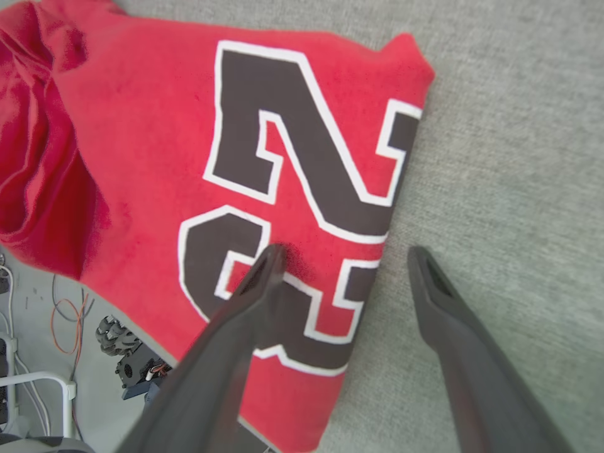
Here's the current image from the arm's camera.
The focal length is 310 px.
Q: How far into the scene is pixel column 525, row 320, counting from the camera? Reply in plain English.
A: The camera is 8.9 cm from pixel column 525, row 320.
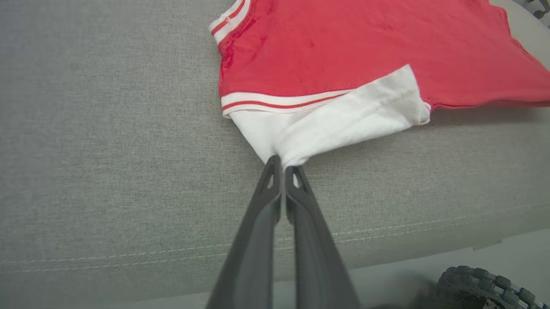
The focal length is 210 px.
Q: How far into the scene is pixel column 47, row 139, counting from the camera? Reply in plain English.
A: The camera is 15.3 cm from pixel column 47, row 139.
